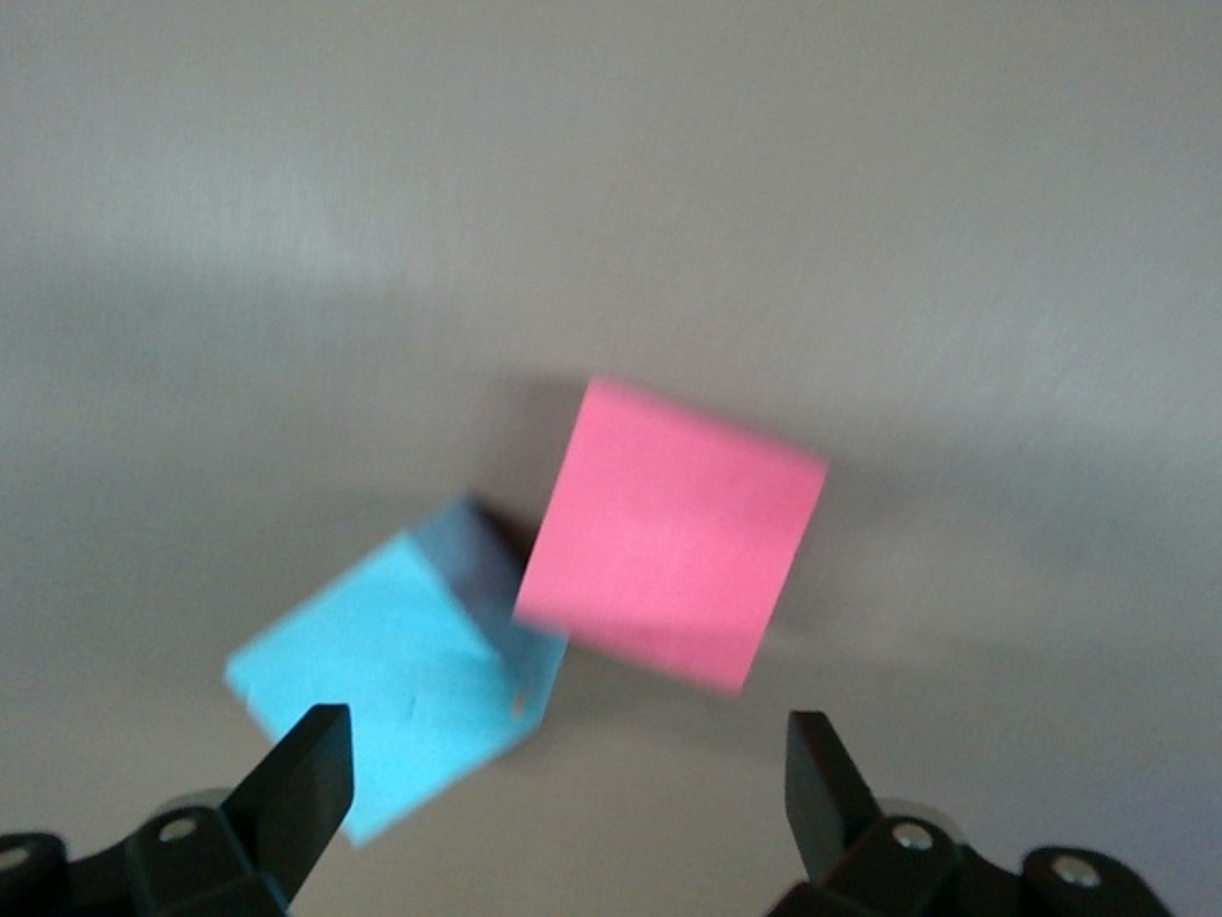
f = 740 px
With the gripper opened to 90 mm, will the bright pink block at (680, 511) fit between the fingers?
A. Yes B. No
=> A
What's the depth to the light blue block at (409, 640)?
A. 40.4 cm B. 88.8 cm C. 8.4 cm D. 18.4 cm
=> D
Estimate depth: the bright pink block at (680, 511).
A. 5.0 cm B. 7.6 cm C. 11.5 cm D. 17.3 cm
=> D
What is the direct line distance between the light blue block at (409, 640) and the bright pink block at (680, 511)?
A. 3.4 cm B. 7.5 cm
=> B
